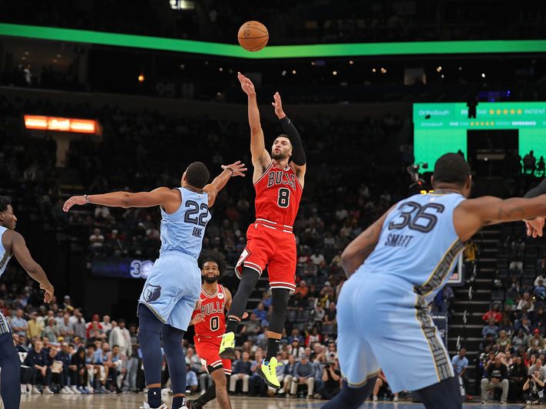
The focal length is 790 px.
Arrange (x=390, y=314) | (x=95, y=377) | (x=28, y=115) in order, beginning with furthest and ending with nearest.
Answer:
(x=28, y=115) > (x=95, y=377) > (x=390, y=314)

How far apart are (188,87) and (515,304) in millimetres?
20556

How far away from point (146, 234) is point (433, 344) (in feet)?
73.9

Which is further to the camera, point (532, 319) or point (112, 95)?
point (112, 95)

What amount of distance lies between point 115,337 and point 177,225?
1351 cm

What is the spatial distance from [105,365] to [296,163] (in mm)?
12146

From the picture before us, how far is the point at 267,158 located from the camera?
9312mm

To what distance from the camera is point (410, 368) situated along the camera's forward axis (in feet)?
15.3

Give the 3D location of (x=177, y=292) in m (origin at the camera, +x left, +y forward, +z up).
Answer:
(0.97, 8.05, -0.90)

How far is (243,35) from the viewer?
10.8 metres

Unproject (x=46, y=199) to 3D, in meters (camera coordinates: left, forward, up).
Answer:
(7.89, 27.45, 0.19)

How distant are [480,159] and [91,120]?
1672 cm

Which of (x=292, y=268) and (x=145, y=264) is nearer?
(x=292, y=268)

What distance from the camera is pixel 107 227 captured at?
26.8 m

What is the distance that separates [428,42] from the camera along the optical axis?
35.3m

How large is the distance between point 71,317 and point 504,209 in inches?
710

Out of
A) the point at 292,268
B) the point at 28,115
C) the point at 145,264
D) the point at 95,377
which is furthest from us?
the point at 28,115

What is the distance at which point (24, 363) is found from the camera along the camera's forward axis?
18361mm

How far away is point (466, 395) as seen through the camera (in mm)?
19137

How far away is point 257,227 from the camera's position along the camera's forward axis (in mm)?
9070

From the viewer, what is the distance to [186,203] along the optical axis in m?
8.24

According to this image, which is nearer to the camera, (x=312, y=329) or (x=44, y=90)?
(x=312, y=329)

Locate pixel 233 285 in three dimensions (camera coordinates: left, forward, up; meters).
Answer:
(1.28, 25.33, -2.61)
